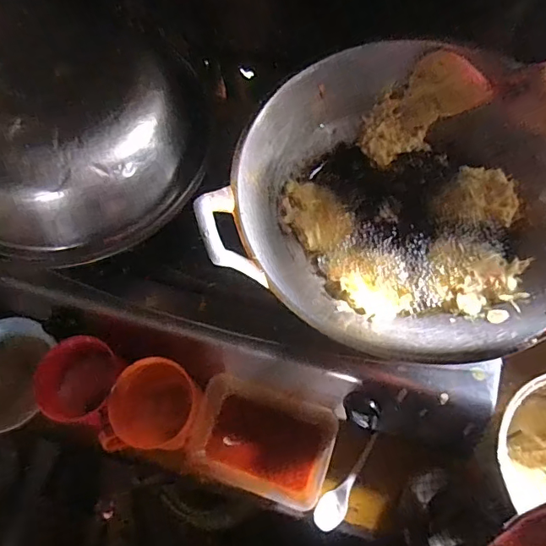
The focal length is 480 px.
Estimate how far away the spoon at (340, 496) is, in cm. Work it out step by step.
Edge pixels: (374, 432), (321, 531)
Actual size across the line of sight ≈ 14.3 cm
Apparent size = √((374 - 321)² + (531 - 432)²) = 112 px
Distance = focal length · actual size / apparent size = 480 · 14.3 / 112 = 61.3 cm
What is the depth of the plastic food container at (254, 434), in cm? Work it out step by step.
Edge pixels: (196, 419), (329, 464)
Actual size across the line of sight ≈ 18.2 cm
Apparent size = √((329 - 196)² + (464 - 419)²) = 140 px
Distance = focal length · actual size / apparent size = 480 · 18.2 / 140 = 62.4 cm
